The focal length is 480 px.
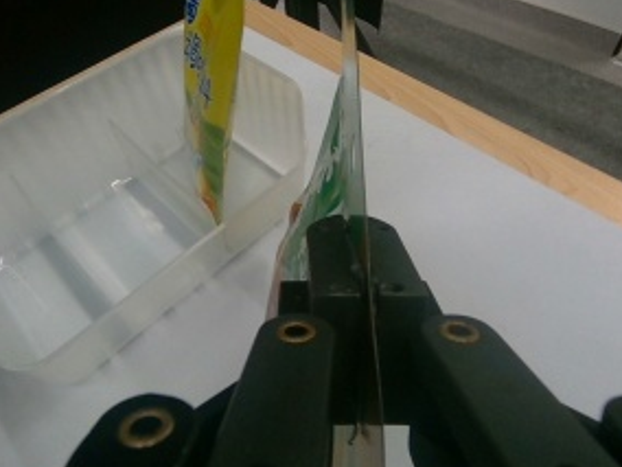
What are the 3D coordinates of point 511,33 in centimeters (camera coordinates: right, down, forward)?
(66.7, -66.3, 157.6)

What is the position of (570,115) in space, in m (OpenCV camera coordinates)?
(0.726, -0.331, 1.329)

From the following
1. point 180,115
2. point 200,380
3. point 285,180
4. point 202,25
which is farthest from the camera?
point 180,115

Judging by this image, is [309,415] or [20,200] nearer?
[309,415]

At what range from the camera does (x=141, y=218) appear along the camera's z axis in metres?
0.363

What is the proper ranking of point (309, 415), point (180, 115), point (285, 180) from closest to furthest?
1. point (309, 415)
2. point (285, 180)
3. point (180, 115)

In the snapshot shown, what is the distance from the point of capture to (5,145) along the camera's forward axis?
1.008 feet

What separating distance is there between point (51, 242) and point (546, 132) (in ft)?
4.231

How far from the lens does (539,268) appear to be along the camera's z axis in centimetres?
31.3

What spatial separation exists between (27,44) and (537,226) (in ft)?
4.187

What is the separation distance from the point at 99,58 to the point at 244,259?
1234 mm

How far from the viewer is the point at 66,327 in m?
0.313

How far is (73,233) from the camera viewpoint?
1.176ft

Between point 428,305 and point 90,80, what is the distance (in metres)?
0.323

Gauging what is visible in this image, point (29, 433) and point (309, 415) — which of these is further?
point (29, 433)

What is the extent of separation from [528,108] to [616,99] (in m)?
0.248

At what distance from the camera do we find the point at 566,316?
0.292m

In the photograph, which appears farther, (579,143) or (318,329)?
(579,143)

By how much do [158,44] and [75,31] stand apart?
3.538ft

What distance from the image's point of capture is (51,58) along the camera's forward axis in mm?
1218

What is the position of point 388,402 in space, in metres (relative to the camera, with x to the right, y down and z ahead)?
(0.013, 0.028, 0.080)

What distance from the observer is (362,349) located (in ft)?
0.271

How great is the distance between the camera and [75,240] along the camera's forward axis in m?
0.355
